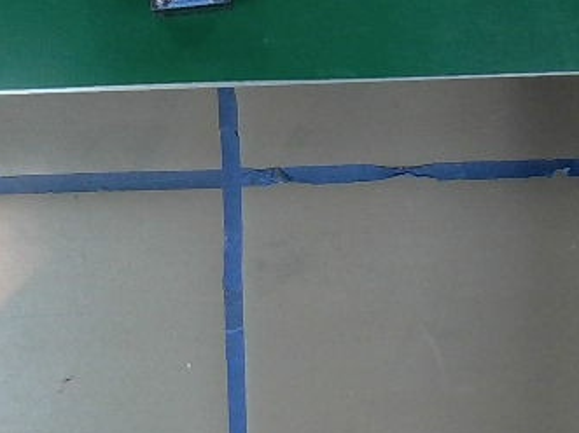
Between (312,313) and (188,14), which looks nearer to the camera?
(188,14)

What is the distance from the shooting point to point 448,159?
0.44 m

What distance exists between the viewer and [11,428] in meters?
0.44

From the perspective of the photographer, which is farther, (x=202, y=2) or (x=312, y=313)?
(x=312, y=313)

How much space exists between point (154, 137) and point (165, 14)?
97 mm

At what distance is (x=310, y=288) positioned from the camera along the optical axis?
444 mm

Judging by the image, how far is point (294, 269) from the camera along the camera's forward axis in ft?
1.45

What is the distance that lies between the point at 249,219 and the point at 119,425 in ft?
0.45

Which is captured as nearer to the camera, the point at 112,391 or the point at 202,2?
the point at 202,2

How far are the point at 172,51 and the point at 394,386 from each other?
225 millimetres

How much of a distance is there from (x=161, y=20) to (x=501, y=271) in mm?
229

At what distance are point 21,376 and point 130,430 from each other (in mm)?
67

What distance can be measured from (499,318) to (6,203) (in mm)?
275

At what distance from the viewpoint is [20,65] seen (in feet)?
1.13

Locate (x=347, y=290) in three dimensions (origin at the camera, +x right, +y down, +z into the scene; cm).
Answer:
(3.1, 4.1, 44.6)

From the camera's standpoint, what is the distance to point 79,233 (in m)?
0.43

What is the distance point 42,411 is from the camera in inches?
17.45

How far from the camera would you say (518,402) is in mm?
461

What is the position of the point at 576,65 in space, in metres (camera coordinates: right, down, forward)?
(0.124, -0.065, 0.360)

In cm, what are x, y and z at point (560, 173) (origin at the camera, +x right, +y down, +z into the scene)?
(14.5, -2.3, 44.3)

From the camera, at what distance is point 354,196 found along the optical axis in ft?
1.44
